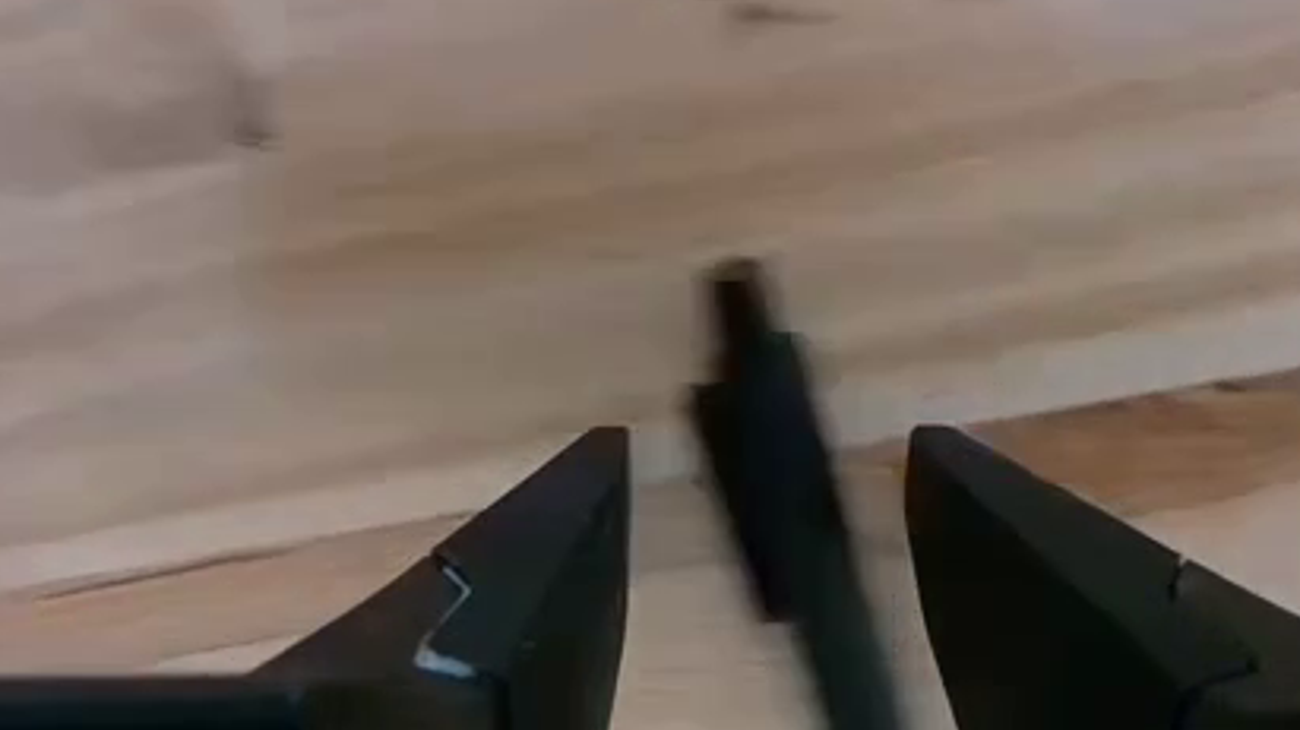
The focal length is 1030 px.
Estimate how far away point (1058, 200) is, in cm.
9.9
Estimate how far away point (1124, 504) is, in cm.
11.0
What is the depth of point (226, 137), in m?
0.097
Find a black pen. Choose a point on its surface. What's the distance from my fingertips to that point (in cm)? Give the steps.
Where the fingertips would meet: pixel (791, 481), depth: about 11.0 cm
Black pen: pixel (792, 554), depth: about 11.1 cm
Ahead = object depth - fingertip depth = 11.1 - 11.0 = 0.1 cm
Right of the fingertips: about 0.0 cm
Down from the fingertips: about 0.8 cm
Distance = sqrt(ahead^2 + right^2 + down^2) = sqrt(0.1^2 + 0.0^2 + 0.8^2) = 0.8 cm
